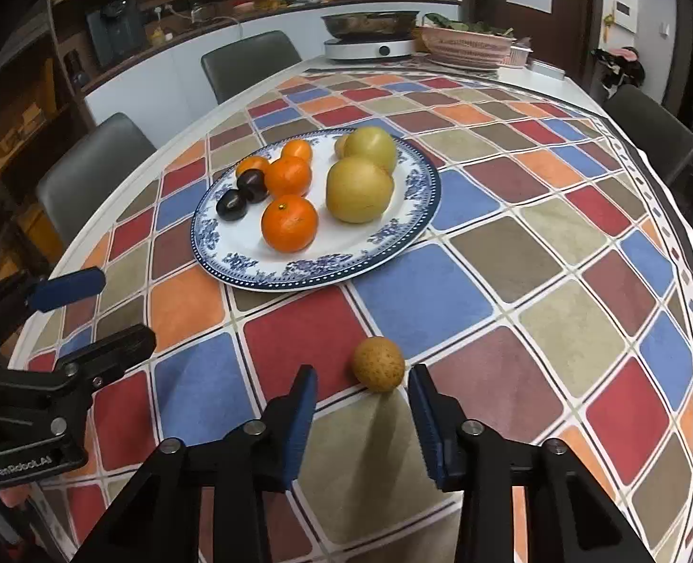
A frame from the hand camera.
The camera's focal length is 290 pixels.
Is the spot at pixel x=233, y=248 at less than 0.4 m from the camera?
(A) Yes
(B) No
-> (A)
Is the spot at pixel x=444, y=465 at less than 0.1 m from the camera?
(A) Yes
(B) No
-> (A)
Is the spot at pixel x=438, y=452 at less than 0.1 m from the camera?
(A) No
(B) Yes
-> (B)
Is the spot at pixel x=465, y=81 at less than 0.2 m from the camera?
(A) Yes
(B) No
-> (B)
Is the spot at pixel x=180, y=514 at less than 0.08 m from the camera?
(A) No
(B) Yes
-> (B)
